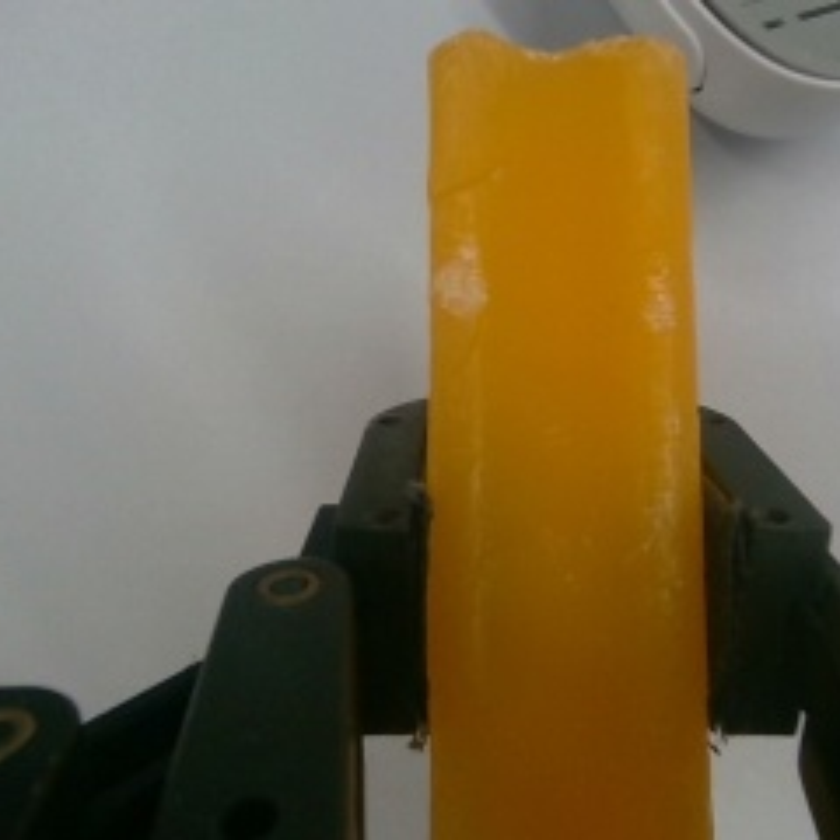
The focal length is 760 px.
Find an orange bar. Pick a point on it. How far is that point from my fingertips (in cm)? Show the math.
Where the fingertips would meet: at (541, 463), depth ≈ 11.2 cm
Orange bar: at (561, 425), depth ≈ 8.1 cm
Forward = object depth - fingertip depth = 8.1 - 11.2 = -3.1 cm
Right of the fingertips ≈ 0.0 cm
Down from the fingertips ≈ -0.6 cm
Straight-line distance = √(forward² + right² + down²) = √((-3.1)² + 0.0² + (-0.6)²) = 3.2 cm
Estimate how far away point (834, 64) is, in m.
0.189
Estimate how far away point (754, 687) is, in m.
0.078
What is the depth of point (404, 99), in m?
0.227
